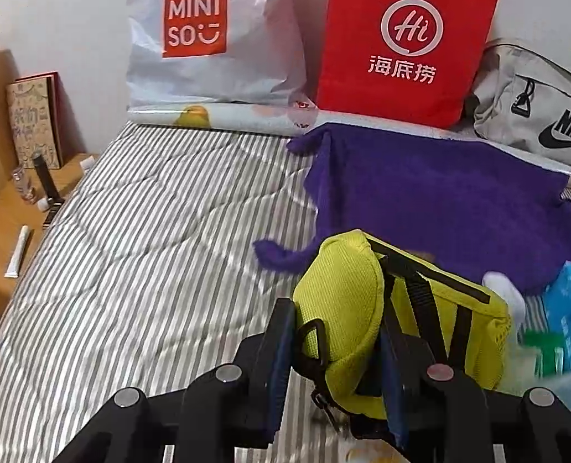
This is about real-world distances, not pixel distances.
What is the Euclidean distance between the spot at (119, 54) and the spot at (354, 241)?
24.8 in or so.
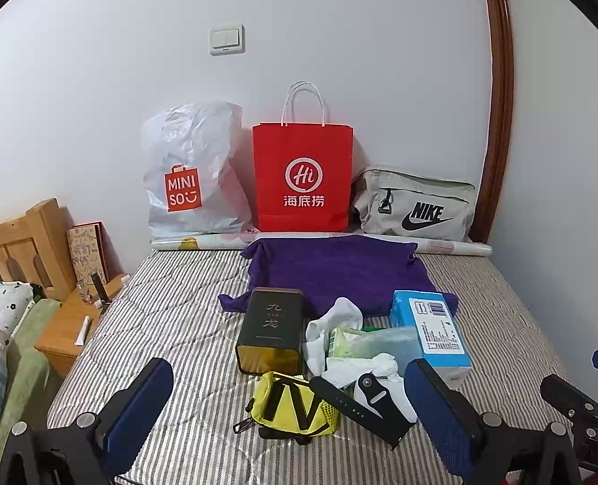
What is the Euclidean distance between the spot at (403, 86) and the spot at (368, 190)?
13.0 in or so.
